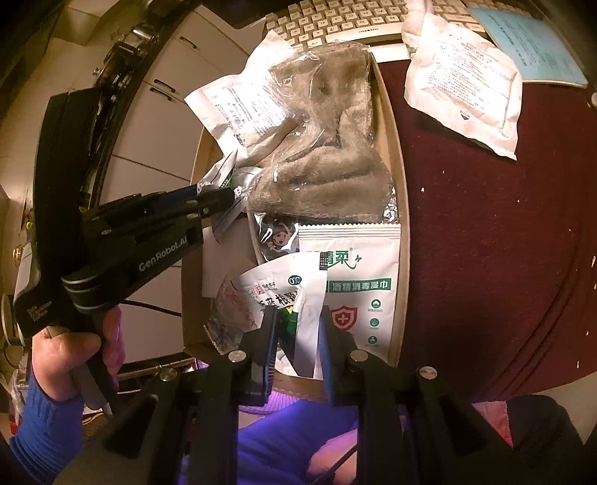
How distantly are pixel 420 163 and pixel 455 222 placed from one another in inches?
2.03

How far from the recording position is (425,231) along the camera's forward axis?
5.76 inches

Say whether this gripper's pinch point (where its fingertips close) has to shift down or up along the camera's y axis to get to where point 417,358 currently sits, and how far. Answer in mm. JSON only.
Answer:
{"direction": "down", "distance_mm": 44}

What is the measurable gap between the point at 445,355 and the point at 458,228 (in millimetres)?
95

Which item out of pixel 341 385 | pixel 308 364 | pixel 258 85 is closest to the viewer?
pixel 341 385

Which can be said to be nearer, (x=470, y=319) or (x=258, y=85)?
(x=470, y=319)

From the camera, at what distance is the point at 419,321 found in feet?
0.474

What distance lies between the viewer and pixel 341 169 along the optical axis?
13.3cm

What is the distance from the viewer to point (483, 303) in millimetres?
124

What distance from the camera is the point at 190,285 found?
0.220 meters

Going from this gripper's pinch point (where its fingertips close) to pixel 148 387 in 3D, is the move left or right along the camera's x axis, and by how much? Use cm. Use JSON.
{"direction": "left", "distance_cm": 5.0}

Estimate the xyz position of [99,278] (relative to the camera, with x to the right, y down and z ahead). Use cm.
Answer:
(-10.3, 1.4, 8.8)

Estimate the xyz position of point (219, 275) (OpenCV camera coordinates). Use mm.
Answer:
(-74, 23, 214)

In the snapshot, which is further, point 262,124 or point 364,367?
point 262,124

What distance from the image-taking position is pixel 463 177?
0.435ft

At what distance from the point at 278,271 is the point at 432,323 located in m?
0.117

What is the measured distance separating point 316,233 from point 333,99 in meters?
0.106

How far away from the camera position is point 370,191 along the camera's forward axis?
136 millimetres

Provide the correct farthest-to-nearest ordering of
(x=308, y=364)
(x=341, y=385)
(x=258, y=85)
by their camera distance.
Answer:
(x=258, y=85), (x=308, y=364), (x=341, y=385)

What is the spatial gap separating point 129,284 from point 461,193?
0.231 meters

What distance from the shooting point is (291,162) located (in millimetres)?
140

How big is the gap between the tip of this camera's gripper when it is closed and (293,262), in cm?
3.1

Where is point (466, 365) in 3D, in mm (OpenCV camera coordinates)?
(131, 88, 124)

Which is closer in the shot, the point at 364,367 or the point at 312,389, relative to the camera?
the point at 364,367

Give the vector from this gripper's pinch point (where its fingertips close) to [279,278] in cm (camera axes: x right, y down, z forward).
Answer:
(-1.1, -2.1, 0.1)

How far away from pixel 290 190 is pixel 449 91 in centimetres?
15.4

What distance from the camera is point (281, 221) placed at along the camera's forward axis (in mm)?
162
